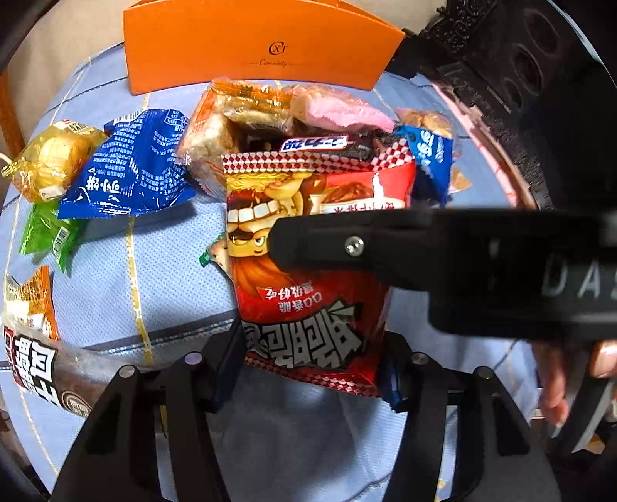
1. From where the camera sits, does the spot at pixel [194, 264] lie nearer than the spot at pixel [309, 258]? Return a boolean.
false
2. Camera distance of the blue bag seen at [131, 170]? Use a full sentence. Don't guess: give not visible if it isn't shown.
Looking through the camera, the blue bag seen at [131, 170] is about 10.5 centimetres away.
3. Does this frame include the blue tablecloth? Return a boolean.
true
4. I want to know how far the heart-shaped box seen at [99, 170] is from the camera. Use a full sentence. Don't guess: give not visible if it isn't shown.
not visible
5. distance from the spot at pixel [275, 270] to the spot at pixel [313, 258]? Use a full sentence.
The spot at pixel [275, 270] and the spot at pixel [313, 258] sit about 3.3 centimetres from each other.
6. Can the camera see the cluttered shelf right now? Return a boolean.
false
